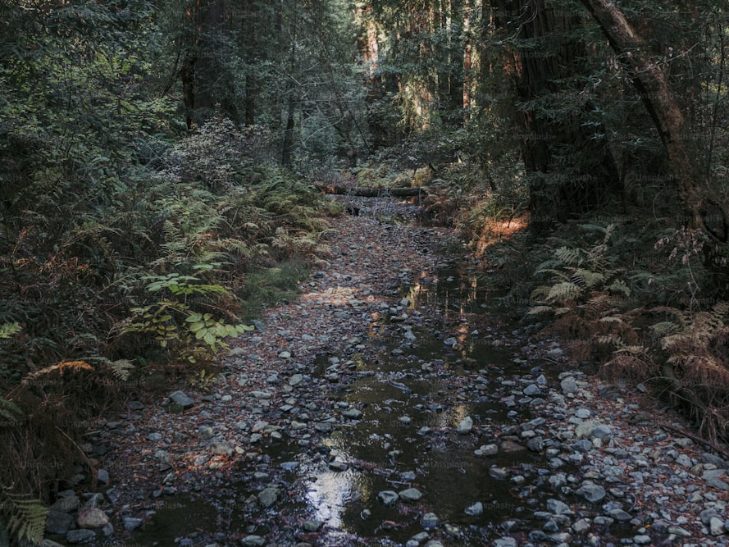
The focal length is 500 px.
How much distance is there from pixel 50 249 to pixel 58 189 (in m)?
1.23

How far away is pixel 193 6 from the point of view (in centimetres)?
1481

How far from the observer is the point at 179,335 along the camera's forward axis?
240 inches

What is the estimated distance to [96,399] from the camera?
5163 mm

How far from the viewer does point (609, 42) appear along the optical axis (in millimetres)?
5836

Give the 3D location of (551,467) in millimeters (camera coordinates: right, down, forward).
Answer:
(1690, 1748, 4534)

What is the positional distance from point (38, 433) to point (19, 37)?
4.48m

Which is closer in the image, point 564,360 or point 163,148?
point 564,360

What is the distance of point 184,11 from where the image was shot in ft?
48.6

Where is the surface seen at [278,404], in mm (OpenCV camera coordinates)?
(-973, 1485, 5720)

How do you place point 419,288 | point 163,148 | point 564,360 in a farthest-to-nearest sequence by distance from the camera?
point 163,148
point 419,288
point 564,360

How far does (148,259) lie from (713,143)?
7.30 meters

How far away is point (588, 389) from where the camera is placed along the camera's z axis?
19.1ft

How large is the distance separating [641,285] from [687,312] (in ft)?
4.30

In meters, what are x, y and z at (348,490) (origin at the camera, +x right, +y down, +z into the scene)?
(-0.13, 1.83, 4.24)

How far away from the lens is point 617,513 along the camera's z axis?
3855 millimetres

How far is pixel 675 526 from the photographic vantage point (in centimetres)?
372

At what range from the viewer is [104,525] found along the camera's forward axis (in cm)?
376

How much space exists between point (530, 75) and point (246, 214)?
250 inches

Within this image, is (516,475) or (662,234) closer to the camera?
(516,475)

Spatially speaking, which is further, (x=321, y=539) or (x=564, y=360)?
(x=564, y=360)

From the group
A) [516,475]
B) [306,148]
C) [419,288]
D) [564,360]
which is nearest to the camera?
[516,475]

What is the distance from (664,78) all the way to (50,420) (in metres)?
6.87
